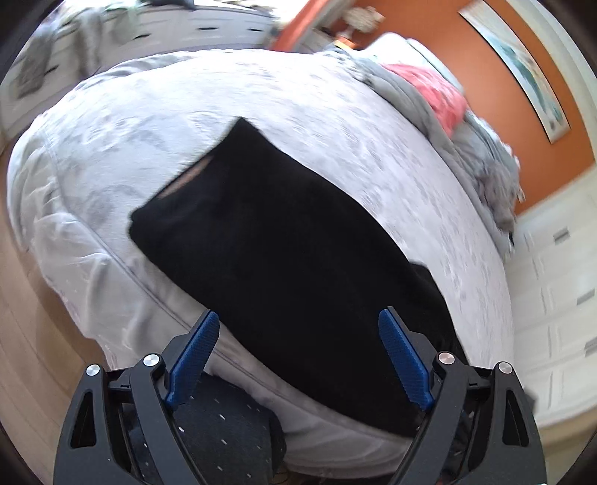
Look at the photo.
* **the surface at (189,224) depth (from camera):** 15 centimetres
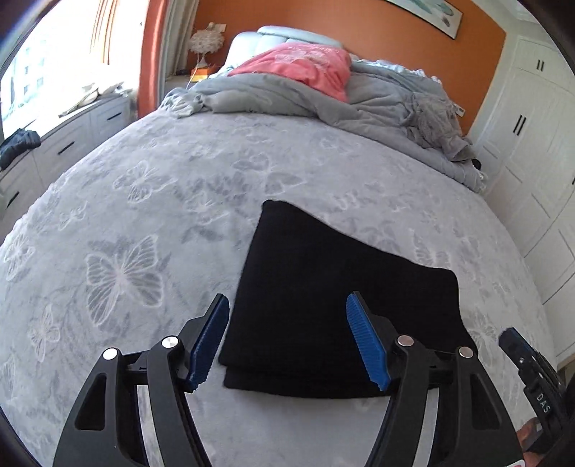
* **the surface at (145,302) depth (from camera):** 21 centimetres
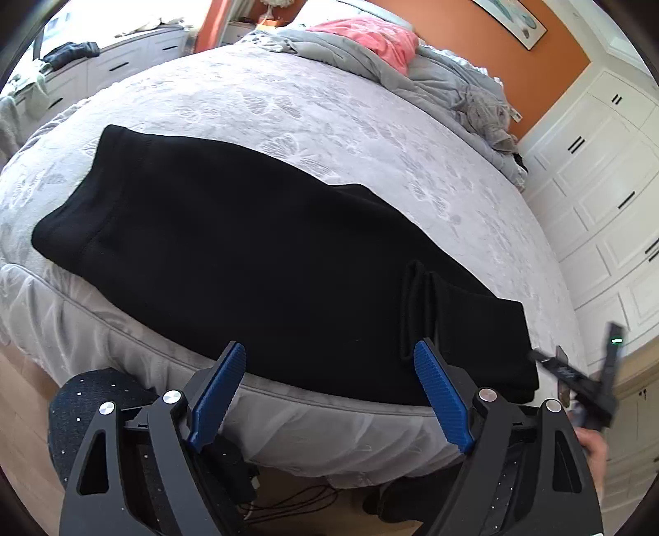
* **the surface at (264,319) depth (from camera):** 18 centimetres
